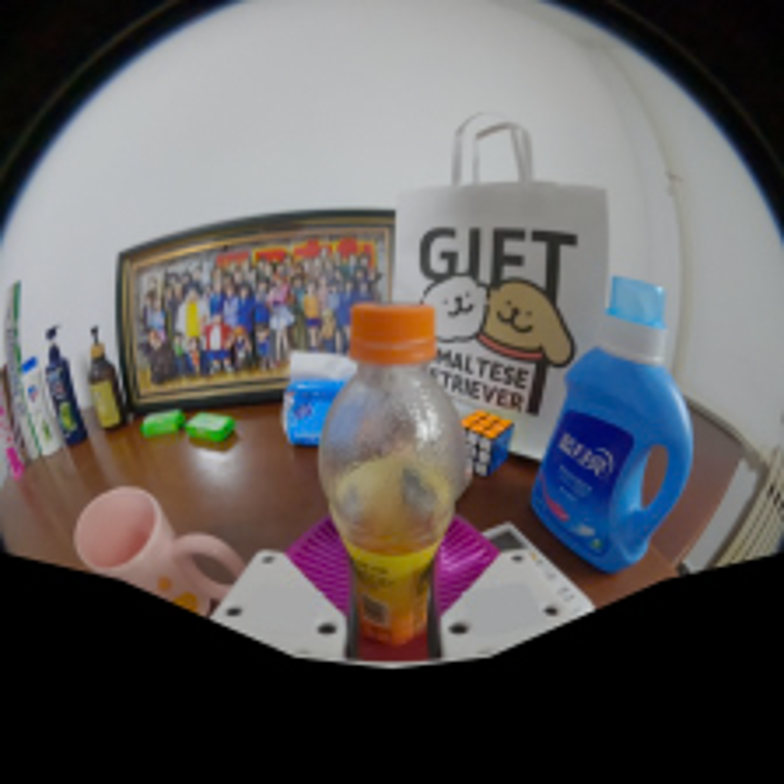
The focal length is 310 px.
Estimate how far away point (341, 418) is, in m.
0.09
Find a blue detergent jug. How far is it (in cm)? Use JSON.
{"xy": [617, 439], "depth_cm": 18.6}
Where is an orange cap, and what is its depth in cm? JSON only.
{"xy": [393, 334], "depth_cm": 8.5}
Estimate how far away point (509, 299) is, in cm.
33.3
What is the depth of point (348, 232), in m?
0.52
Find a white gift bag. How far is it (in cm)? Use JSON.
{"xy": [498, 281], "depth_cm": 33.6}
